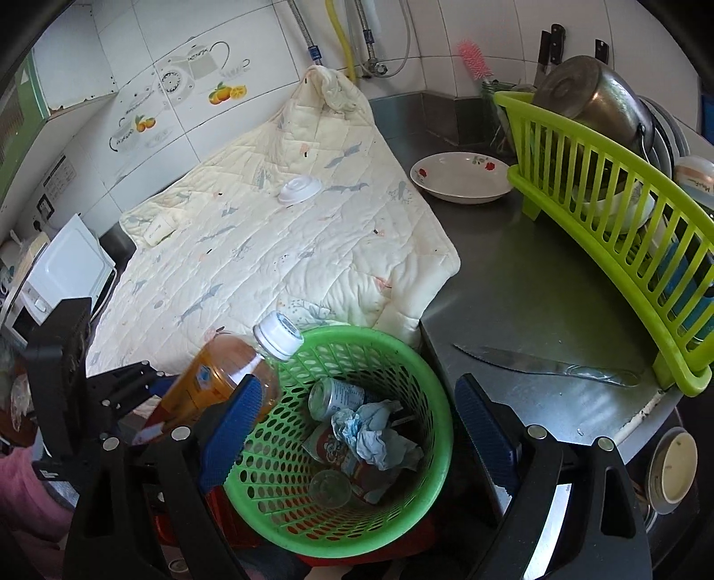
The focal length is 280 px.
- Tell me how far into the scene pixel 442,409 sits, measured from the camera. I need it in mm.
- around 245 mm
- What's the range from the camera to pixel 529,314? I need it in mm.
- around 250 mm
- For this image, determine the depth of pixel 194,257. I need it in mm.
- around 475 mm
- quick check: pixel 348,352 or pixel 421,307 closer to cam?
- pixel 421,307
- Where along the depth axis is pixel 413,497, counting from the camera? I need it in mm.
- around 219 mm
- How far off is pixel 257,327 from whoever took this picture? I need it in mm.
- around 163 mm
